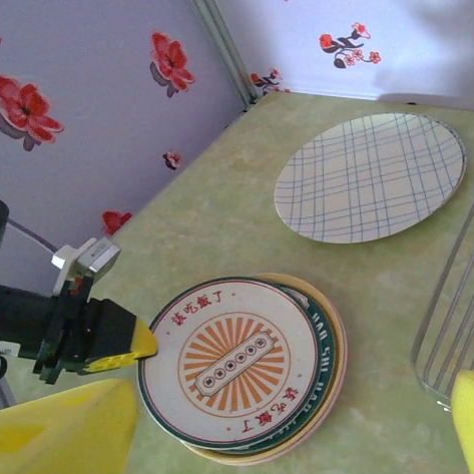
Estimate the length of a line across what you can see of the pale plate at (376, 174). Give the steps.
Physical size ~ 25.4 cm
Opposite edges: (276, 204), (464, 151)
Size in the image = sqrt((464 - 276)**2 + (204 - 151)**2) = 195 px
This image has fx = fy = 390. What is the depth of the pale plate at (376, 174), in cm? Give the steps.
Distance from the camera = focal length * physical size / size in the image = 390 * 25.4 / 195 = 50.8 cm
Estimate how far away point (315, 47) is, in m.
0.674
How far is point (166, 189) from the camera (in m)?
0.735
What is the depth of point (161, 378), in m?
0.377
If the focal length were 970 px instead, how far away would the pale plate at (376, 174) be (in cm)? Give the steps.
Distance from the camera = focal length * physical size / size in the image = 970 * 25.4 / 195 = 126.3 cm
